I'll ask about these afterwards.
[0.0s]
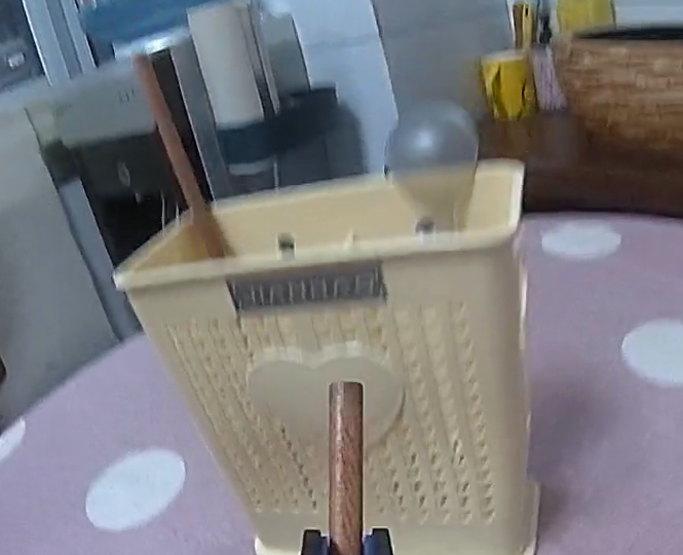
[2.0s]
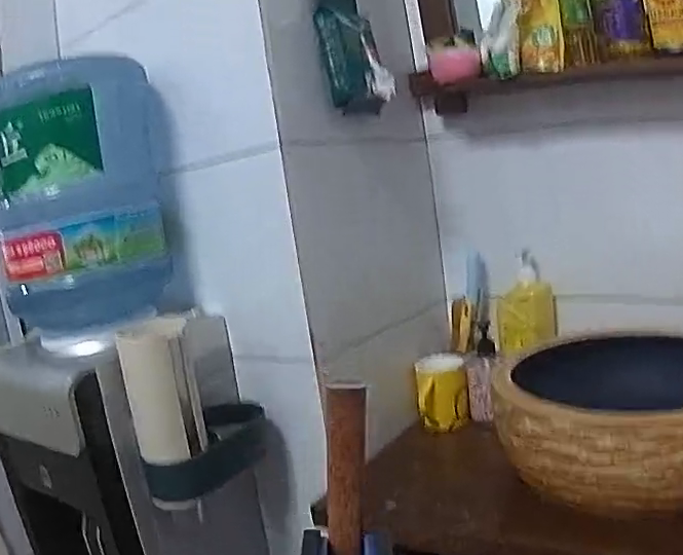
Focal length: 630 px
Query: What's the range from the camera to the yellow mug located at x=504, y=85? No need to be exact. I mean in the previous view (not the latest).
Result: about 102 cm
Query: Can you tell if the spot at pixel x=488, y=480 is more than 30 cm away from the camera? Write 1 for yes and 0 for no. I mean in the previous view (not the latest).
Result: 0
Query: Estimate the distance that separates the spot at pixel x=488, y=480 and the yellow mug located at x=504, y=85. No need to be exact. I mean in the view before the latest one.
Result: about 92 cm
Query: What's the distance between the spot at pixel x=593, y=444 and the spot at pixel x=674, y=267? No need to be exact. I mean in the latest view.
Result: about 46 cm
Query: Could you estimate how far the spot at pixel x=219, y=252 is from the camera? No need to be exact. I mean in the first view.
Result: about 27 cm
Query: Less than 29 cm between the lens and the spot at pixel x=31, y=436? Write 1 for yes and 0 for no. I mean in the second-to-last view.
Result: 0
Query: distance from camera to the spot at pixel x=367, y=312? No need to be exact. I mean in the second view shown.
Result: about 97 cm
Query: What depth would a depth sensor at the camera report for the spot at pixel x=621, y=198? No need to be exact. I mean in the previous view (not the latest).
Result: about 68 cm
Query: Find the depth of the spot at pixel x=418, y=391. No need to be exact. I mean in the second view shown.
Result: about 105 cm
